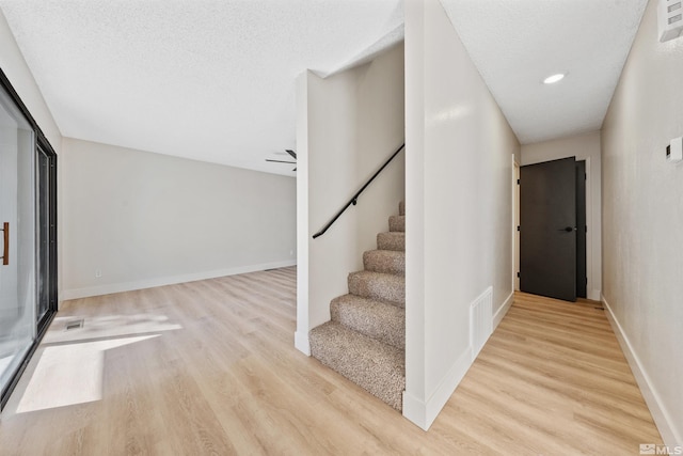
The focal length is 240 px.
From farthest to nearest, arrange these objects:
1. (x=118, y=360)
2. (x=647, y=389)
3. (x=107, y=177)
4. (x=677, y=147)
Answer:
(x=107, y=177), (x=118, y=360), (x=647, y=389), (x=677, y=147)

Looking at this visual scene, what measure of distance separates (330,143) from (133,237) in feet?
13.5

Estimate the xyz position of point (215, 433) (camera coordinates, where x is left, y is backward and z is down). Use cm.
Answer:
(67, -129, 108)

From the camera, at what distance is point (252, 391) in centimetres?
161

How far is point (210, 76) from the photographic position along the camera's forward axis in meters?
2.17

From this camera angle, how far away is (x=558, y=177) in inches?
135

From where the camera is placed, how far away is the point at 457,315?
165 cm

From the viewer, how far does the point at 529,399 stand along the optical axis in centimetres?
149

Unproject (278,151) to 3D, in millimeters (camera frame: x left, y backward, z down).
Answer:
(1150, -4434, -1392)

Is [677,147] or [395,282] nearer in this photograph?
[677,147]

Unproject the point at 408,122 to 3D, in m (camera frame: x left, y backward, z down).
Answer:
(-0.36, -1.33, -0.57)

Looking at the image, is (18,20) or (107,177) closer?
(18,20)

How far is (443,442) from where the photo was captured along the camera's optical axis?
1.20 metres

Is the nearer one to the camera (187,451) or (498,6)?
(187,451)

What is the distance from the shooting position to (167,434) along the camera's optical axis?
1.29 metres

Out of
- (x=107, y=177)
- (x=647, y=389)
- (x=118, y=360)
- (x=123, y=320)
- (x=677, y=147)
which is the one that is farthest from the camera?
(x=107, y=177)

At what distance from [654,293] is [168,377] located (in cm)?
313

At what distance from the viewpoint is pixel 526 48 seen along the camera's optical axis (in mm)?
1775

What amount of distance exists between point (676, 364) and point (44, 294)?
5.41 m

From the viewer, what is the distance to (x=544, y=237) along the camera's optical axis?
3545mm

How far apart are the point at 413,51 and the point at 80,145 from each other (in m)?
4.97

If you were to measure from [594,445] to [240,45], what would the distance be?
315 cm

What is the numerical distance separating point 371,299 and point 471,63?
2.06m
